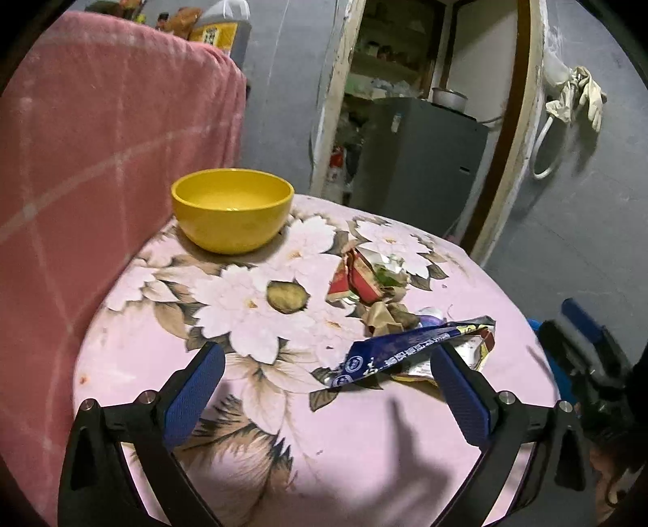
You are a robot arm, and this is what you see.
excess range of the spot at x=394, y=208 relative to the table at x=357, y=466 - 101.7 centimetres
true distance the spot at x=148, y=442 to the table at x=357, y=466 - 10.7 centimetres
Distance (the spot at x=499, y=336, the spot at x=331, y=375) - 18.7 centimetres
camera depth of the spot at x=469, y=423 - 6.4 centimetres
farthest of the spot at x=505, y=384 and the spot at x=499, y=336 - The spot at x=499, y=336
closer to camera (the spot at x=331, y=375 vs the spot at x=148, y=442) - The spot at x=148, y=442
